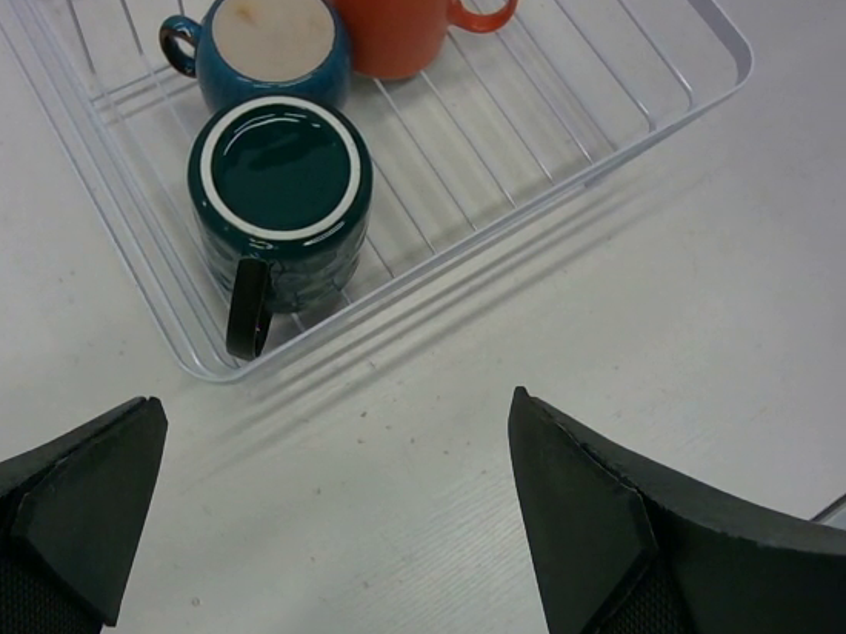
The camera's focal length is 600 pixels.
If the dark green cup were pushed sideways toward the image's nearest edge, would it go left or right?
Left

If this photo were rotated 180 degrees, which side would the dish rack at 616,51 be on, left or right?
Left

